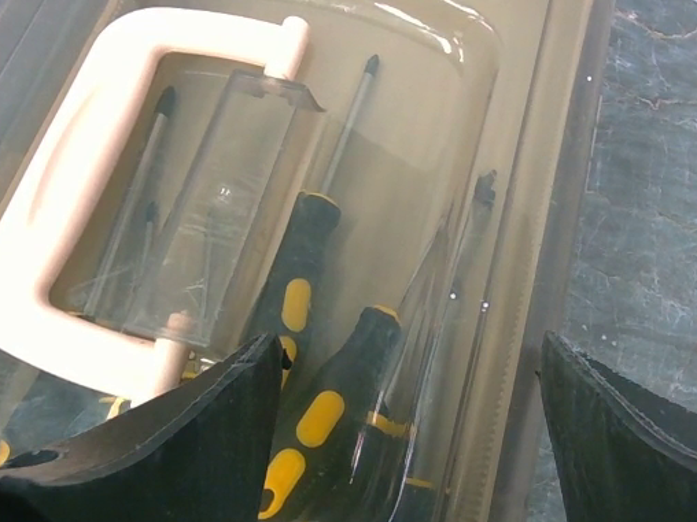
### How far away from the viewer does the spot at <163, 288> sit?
15.0cm

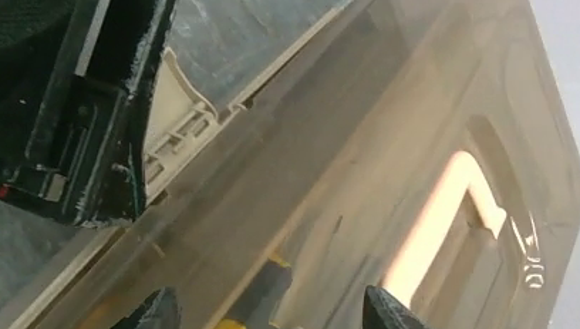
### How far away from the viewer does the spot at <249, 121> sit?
35.9cm

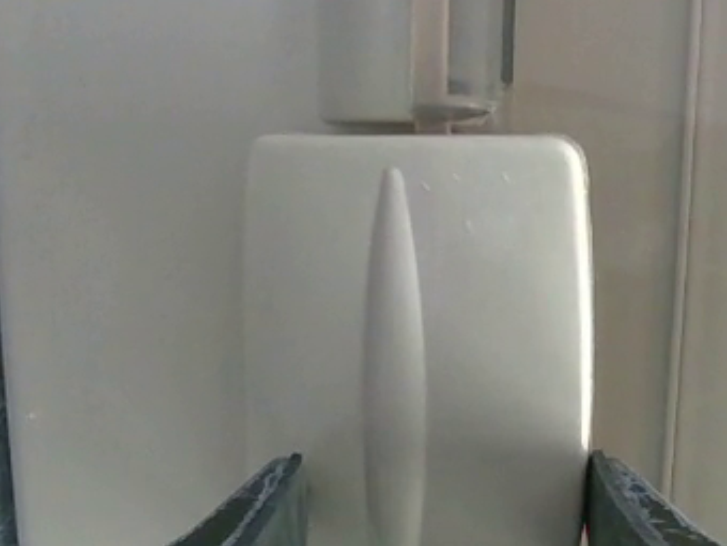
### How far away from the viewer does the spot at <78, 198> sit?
19.1cm

